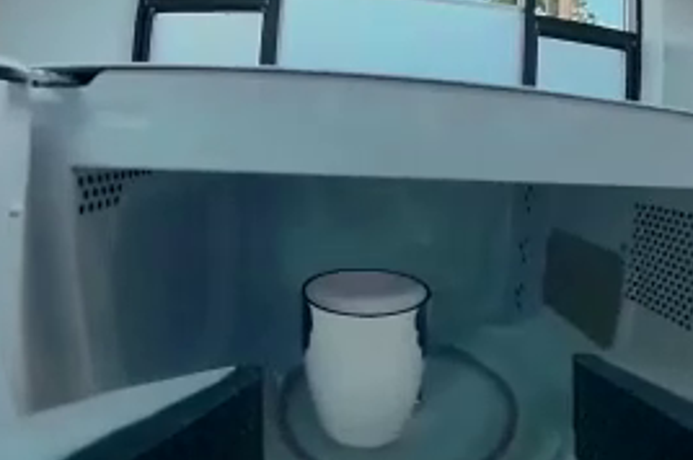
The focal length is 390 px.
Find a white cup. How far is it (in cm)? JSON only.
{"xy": [365, 355], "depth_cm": 19.1}
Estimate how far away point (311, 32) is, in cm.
231.8
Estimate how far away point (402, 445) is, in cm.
21.4
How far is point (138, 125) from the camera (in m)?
0.106
